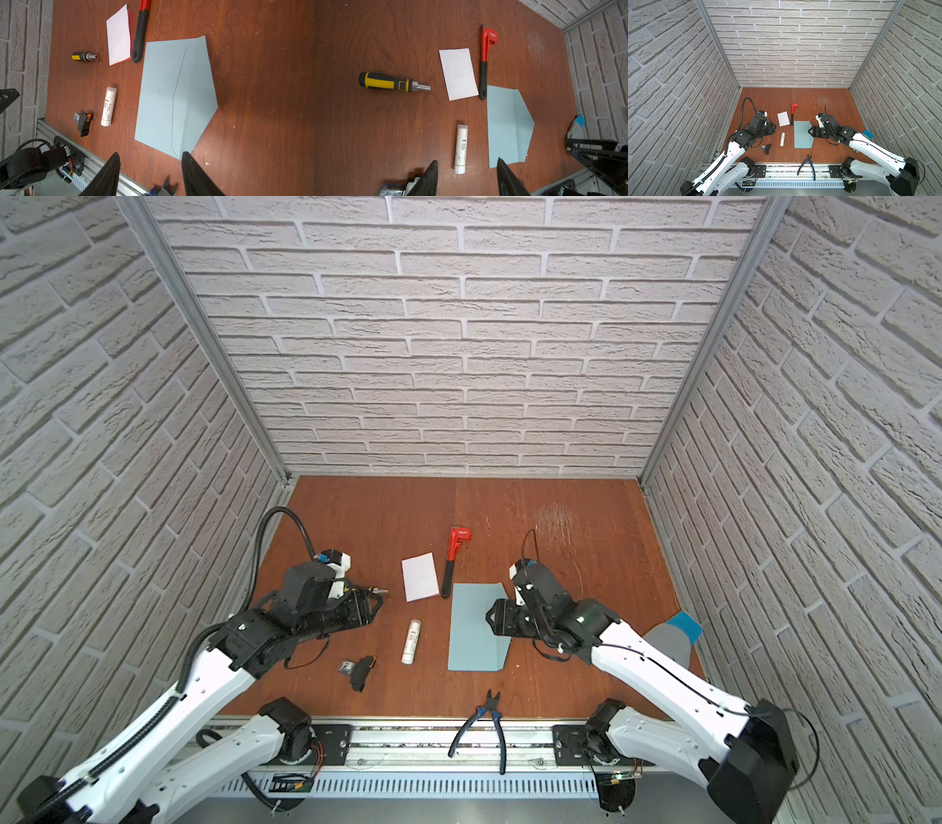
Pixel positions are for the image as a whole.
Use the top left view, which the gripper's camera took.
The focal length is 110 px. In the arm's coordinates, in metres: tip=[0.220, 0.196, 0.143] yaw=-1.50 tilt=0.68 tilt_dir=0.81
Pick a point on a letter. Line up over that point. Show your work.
Letter: at (118, 37)
Spot straight below the gripper: (183, 124)
Gap right in the image: about -0.165 m
Gap up in the image: about 0.202 m
Image right, in the arm's axes = (cos(yaw), sin(yaw)) = (cos(-1.50), sin(-1.50)) = (0.071, -0.997)
Image up, in the arm's axes = (-sin(yaw), cos(yaw)) = (0.997, 0.071)
Move = gap right * image right + gap up * image up = -0.165 * (0.071, -0.997) + 0.202 * (0.997, 0.071) = (0.190, 0.179) m
Goal = tip + move = (0.220, 0.196) + (0.190, 0.179) = (0.410, 0.375) m
Distance to move = sqrt(0.190^2 + 0.179^2) = 0.261 m
Lined up before moving (within 0.02 m)? 0.261 >= 0.02, so no
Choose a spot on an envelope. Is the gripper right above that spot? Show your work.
Envelope: at (158, 94)
Spot straight below the gripper: (183, 124)
Gap right in the image: about -0.053 m
Gap up in the image: about 0.054 m
Image right, in the arm's axes = (cos(yaw), sin(yaw)) = (cos(-1.50), sin(-1.50)) = (0.071, -0.997)
Image up, in the arm's axes = (-sin(yaw), cos(yaw)) = (0.997, 0.071)
Move = gap right * image right + gap up * image up = -0.053 * (0.071, -0.997) + 0.054 * (0.997, 0.071) = (0.050, 0.057) m
Goal = tip + move = (0.220, 0.196) + (0.050, 0.057) = (0.270, 0.253) m
Distance to move = sqrt(0.050^2 + 0.057^2) = 0.076 m
Lined up (within 0.02 m)? 0.076 >= 0.02, so no
